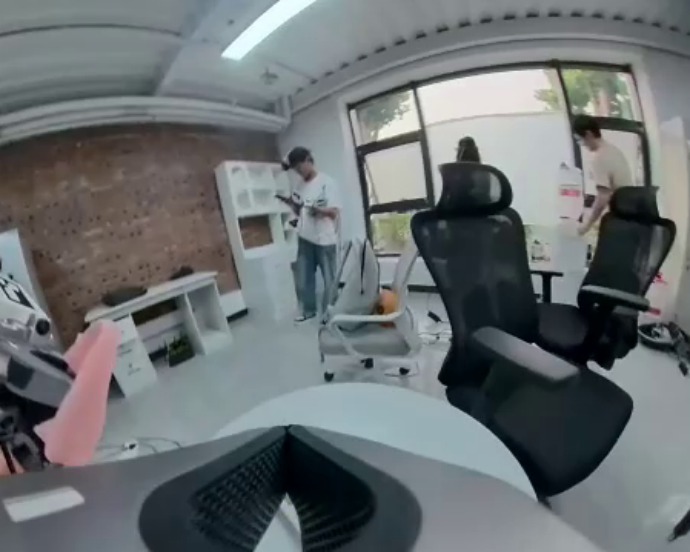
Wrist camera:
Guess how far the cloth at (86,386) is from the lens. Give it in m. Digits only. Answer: 0.08
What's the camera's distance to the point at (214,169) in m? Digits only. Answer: 2.56
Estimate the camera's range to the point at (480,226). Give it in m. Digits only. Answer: 0.82
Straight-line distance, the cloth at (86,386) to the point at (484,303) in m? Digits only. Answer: 0.95
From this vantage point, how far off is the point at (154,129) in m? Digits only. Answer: 1.88
